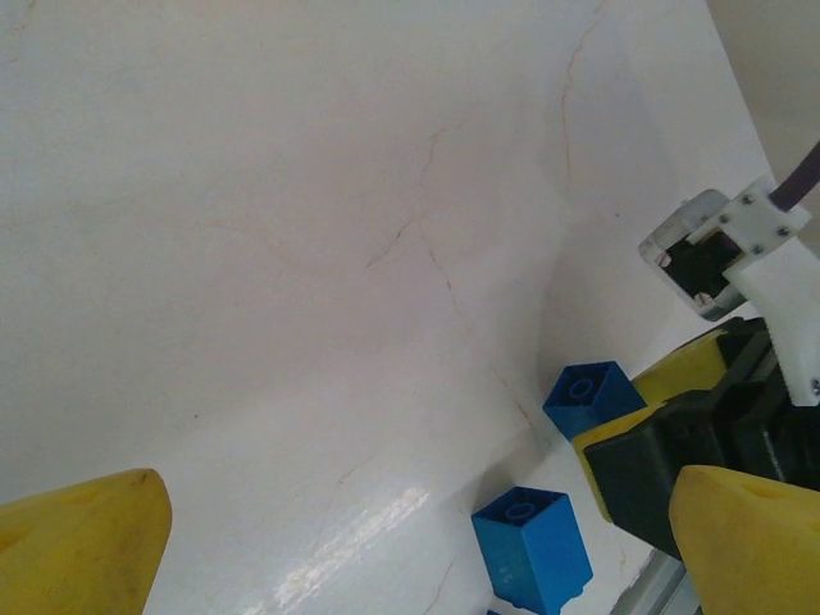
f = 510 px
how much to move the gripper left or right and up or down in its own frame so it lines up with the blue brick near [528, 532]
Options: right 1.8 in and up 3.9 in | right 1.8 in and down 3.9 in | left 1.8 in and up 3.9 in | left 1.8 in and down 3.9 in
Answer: right 1.8 in and down 3.9 in
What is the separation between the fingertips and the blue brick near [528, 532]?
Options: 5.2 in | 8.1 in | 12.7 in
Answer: 5.2 in
